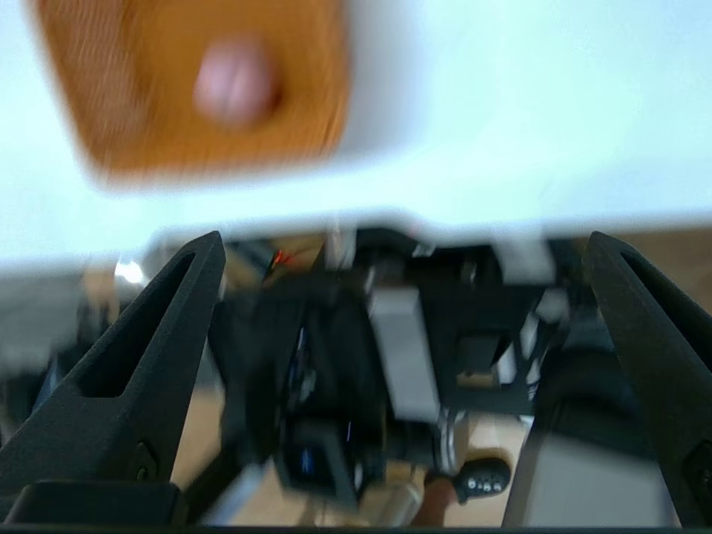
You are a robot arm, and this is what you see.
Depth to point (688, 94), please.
341 mm

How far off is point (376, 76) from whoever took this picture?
433 mm

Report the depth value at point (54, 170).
634 mm

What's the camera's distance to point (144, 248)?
606 mm

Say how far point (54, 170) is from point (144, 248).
170 mm

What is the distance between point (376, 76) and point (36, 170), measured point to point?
502 mm

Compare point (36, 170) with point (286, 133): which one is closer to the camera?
point (286, 133)

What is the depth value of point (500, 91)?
395 mm

